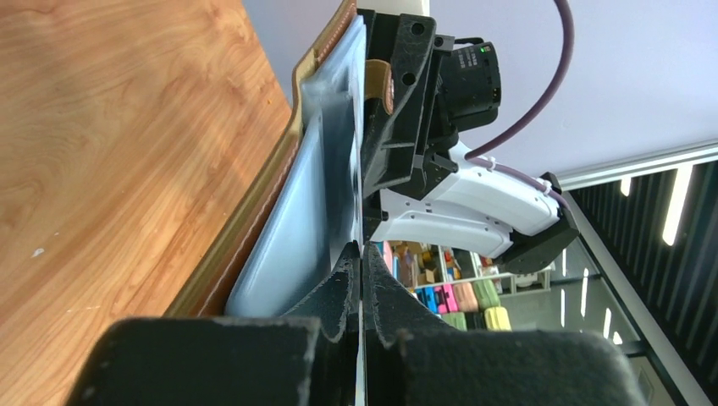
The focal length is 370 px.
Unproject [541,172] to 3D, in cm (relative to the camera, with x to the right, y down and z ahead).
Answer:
(37.4, -7.3, 77.5)

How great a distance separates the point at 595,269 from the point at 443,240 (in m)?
4.683

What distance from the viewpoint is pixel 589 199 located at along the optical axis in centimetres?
448.2

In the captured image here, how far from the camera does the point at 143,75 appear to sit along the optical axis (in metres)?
0.326

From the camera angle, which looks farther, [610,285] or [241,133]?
[610,285]

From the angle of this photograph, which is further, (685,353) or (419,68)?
(685,353)

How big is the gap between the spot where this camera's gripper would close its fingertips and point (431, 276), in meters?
4.323

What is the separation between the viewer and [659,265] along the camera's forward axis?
11.454 feet

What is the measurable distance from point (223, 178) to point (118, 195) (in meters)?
0.144

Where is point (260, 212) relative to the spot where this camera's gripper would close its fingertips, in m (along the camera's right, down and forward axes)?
(-0.025, -0.016, -0.057)

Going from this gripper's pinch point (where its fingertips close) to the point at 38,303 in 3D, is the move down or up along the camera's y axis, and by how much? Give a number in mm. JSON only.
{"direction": "down", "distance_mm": 39}

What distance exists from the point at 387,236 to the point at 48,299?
333mm

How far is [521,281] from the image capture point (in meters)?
4.464

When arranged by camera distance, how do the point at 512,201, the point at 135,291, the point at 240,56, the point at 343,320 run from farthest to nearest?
the point at 240,56 > the point at 512,201 > the point at 135,291 > the point at 343,320

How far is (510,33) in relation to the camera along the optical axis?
61.1 centimetres

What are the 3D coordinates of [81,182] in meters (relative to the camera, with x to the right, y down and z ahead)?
(-0.196, -0.017, 0.250)

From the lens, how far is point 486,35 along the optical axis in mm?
616

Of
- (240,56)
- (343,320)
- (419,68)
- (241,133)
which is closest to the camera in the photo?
(343,320)

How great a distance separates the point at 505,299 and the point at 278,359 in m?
4.876

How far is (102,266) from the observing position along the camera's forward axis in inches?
9.88

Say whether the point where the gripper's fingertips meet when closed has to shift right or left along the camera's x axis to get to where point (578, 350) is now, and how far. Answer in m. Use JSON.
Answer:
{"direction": "right", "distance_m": 0.020}

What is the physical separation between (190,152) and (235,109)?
12.8 centimetres

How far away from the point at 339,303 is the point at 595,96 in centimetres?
75.5

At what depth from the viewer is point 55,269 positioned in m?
0.222

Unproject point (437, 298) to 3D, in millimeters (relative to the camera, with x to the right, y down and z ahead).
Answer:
(844, 1083, 4318)

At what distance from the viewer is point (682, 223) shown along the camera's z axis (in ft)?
10.130
